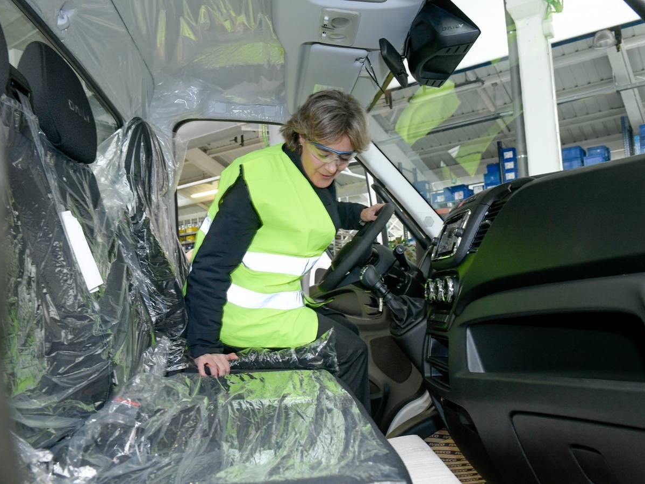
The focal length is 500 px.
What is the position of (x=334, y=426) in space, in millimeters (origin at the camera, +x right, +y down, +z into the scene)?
(21, 320, 871)

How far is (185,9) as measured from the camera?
1.67 metres

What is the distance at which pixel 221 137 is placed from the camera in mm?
4441

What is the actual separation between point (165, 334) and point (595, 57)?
2.83m

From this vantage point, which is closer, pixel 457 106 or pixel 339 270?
pixel 339 270

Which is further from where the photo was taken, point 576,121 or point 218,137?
point 576,121

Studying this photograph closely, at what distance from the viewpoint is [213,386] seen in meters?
1.13

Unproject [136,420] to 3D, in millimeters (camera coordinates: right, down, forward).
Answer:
(-339, 326, 918)

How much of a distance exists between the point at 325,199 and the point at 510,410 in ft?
2.67

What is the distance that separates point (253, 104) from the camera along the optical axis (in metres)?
2.23

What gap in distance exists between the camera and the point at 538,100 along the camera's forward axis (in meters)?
1.55

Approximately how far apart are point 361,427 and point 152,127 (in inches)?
58.4

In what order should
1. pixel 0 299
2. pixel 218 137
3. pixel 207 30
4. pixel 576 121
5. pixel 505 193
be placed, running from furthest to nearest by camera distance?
pixel 576 121 → pixel 218 137 → pixel 207 30 → pixel 505 193 → pixel 0 299

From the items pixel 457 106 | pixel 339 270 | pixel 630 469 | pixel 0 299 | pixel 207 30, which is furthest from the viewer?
pixel 457 106

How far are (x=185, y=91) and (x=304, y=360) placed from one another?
1.30 m

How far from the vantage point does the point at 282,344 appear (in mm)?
1409

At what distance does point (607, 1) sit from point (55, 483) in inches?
76.5

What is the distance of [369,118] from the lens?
1942mm

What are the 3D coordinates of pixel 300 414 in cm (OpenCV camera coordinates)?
(-4, 32, 93)

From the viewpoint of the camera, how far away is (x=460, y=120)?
230 centimetres

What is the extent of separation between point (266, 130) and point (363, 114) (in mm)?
1095

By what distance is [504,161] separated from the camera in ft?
5.62

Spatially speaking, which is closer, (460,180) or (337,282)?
(337,282)
